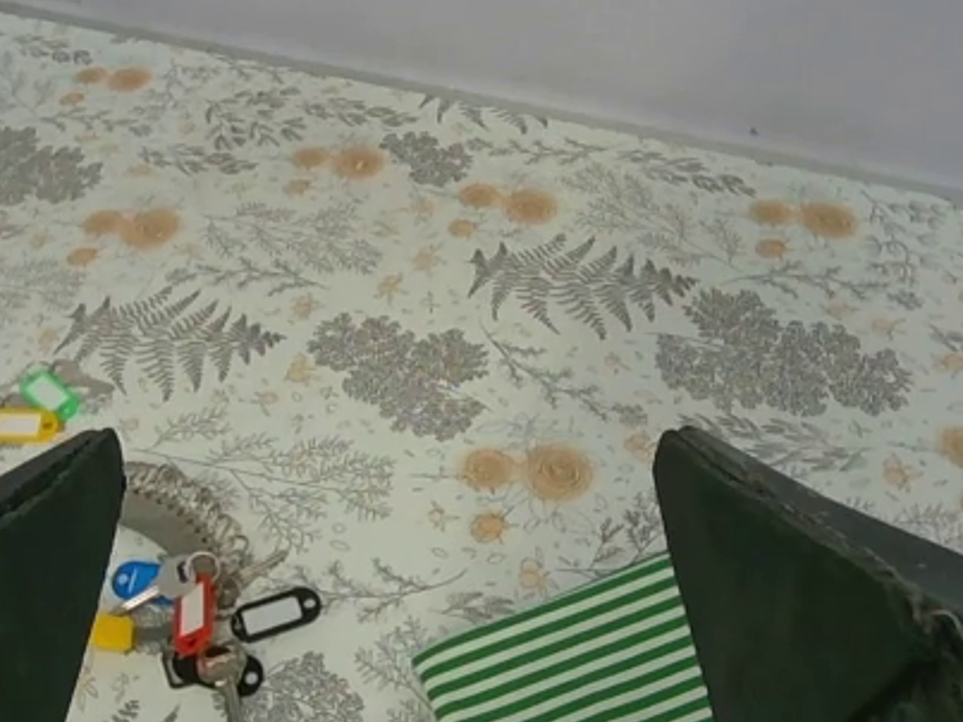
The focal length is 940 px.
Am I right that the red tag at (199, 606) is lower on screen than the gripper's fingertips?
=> yes
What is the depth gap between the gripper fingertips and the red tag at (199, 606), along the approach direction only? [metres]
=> around 0.12 metres
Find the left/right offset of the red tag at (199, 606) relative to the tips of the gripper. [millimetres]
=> left by 102 millimetres
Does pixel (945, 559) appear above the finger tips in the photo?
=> no
